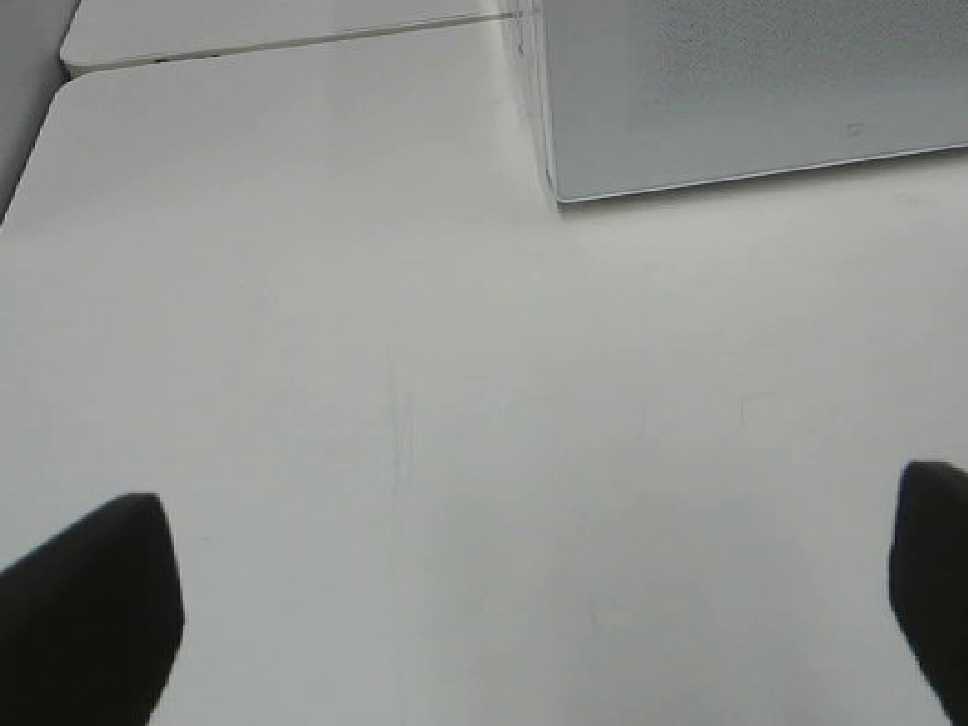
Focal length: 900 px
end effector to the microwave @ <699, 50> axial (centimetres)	38
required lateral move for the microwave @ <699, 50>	right
